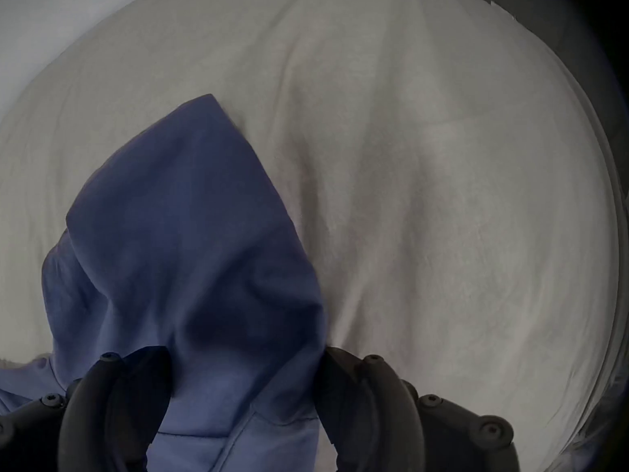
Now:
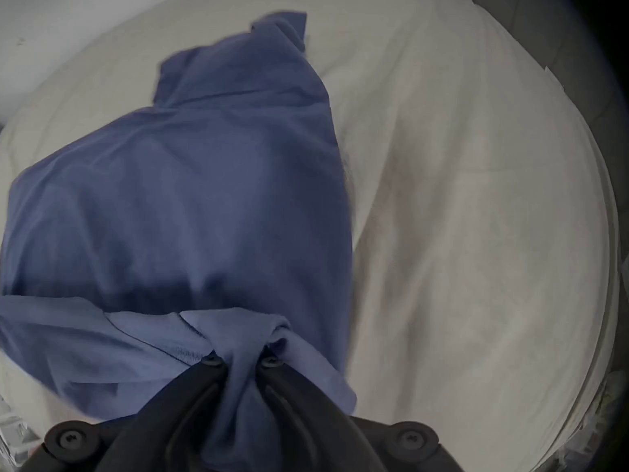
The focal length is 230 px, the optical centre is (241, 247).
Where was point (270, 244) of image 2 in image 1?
[137, 260]
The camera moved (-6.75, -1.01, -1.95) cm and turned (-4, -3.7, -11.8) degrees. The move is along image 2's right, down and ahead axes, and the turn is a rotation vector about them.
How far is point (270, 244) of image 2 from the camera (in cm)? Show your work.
In image 1: (137, 260)
Lens distortion: too large to triangulate
Estimated depth ≈ 14.2 cm
